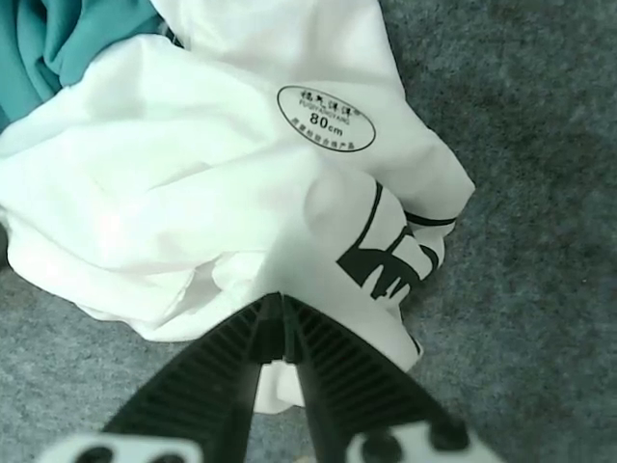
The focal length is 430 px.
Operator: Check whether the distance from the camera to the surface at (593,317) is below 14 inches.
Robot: Yep
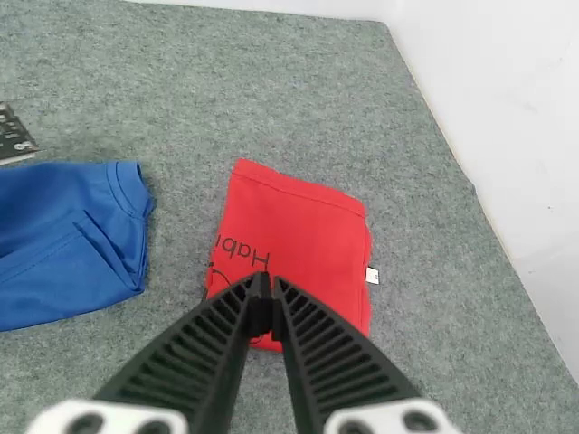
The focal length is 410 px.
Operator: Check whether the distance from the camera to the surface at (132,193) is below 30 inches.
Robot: Yep
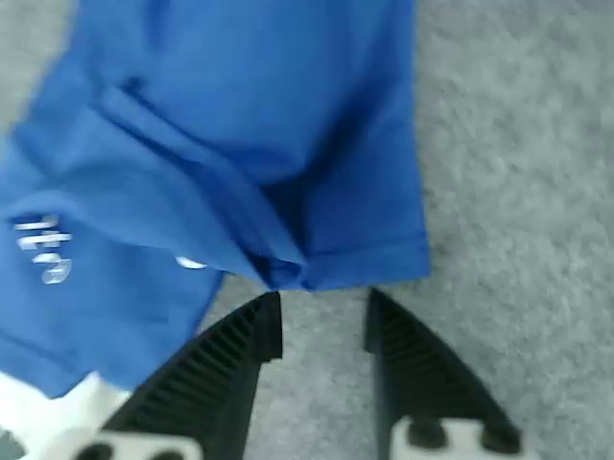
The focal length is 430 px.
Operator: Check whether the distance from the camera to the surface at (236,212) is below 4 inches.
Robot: Nope
